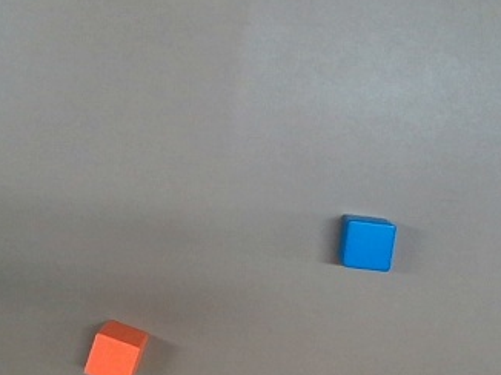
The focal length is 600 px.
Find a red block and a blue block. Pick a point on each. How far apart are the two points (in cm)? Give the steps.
Red block: pixel (119, 345), depth ≈ 63.6 cm
Blue block: pixel (369, 237), depth ≈ 61.0 cm
Difference in the image plane ≈ 28.7 cm
Depth difference = 63.6 − 61.0 = 2.6 cm
Total distance = √(difference in the image plane² + depth difference²) = √(28.7² + 2.6²) = 28.8 cm
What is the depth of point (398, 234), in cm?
65.8
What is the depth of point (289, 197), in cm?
65.3
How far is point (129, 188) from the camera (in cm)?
65.4
